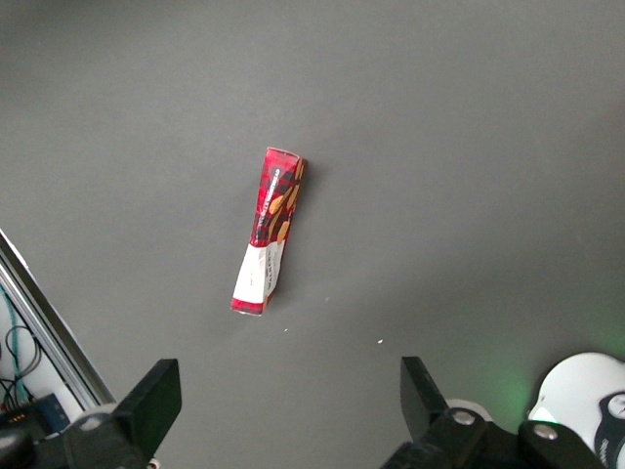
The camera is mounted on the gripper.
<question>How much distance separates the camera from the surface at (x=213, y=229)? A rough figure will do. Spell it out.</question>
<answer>Fifty-eight centimetres.</answer>
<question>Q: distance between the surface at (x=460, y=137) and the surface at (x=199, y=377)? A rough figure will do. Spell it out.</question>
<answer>Fifty-five centimetres.</answer>
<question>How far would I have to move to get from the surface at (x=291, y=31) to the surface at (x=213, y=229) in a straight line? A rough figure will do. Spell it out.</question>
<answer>Thirty-one centimetres.</answer>
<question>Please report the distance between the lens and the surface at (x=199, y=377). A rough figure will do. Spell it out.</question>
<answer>Sixty-two centimetres.</answer>
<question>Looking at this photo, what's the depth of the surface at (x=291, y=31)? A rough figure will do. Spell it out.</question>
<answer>Fifty-three centimetres.</answer>
